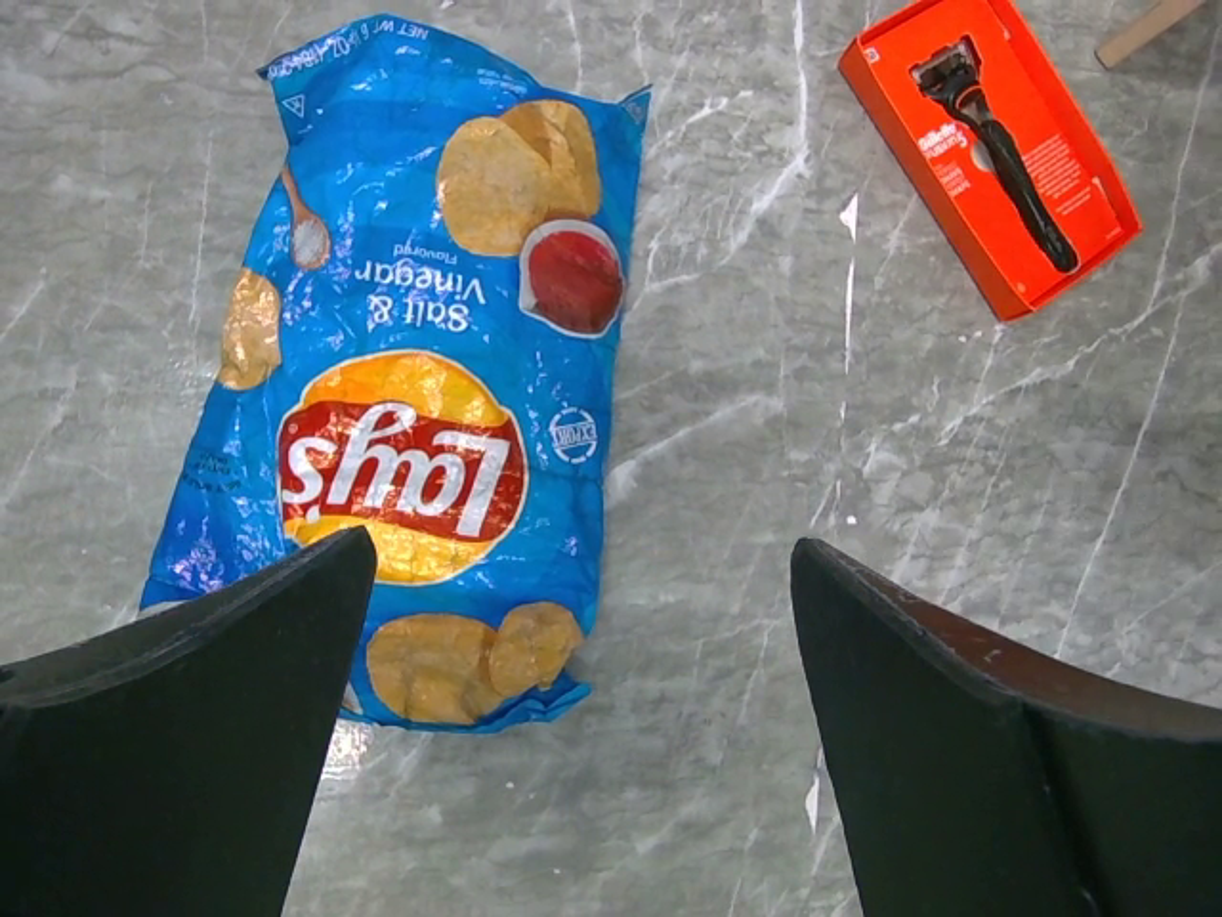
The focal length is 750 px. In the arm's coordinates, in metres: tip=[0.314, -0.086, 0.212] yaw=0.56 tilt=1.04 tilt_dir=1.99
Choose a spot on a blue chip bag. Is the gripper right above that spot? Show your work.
Blue chip bag: pixel (411, 363)
Going straight down, the gripper lands at: (500, 562)
Offset right in the image: about -0.040 m
Offset up in the image: about 0.079 m
Image right, in the arm's axes = (cos(yaw), sin(yaw)) = (cos(0.56), sin(0.56)) = (0.847, 0.531)
Image up, in the arm's axes = (-sin(yaw), cos(yaw)) = (-0.531, 0.847)
Move = offset right * image right + offset up * image up = -0.040 * (0.847, 0.531) + 0.079 * (-0.531, 0.847) = (-0.076, 0.046) m
New position = tip + move = (0.314, -0.086) + (-0.076, 0.046) = (0.238, -0.040) m
Distance to move = sqrt((-0.076)^2 + 0.046^2) = 0.089 m
Lined up (within 0.02 m)? 0.089 >= 0.02, so no
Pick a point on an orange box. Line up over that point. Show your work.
Orange box: pixel (990, 149)
Going straight down, the gripper lands at: (500, 562)
Offset right in the image: about 0.258 m
Offset up in the image: about 0.227 m
Image right, in the arm's axes = (cos(yaw), sin(yaw)) = (cos(0.56), sin(0.56)) = (0.847, 0.531)
Image up, in the arm's axes = (-sin(yaw), cos(yaw)) = (-0.531, 0.847)
Move = offset right * image right + offset up * image up = 0.258 * (0.847, 0.531) + 0.227 * (-0.531, 0.847) = (0.098, 0.329) m
New position = tip + move = (0.314, -0.086) + (0.098, 0.329) = (0.412, 0.243) m
Distance to move = sqrt(0.098^2 + 0.329^2) = 0.343 m
Lined up to begin with (within 0.02 m)? 0.343 >= 0.02, so no
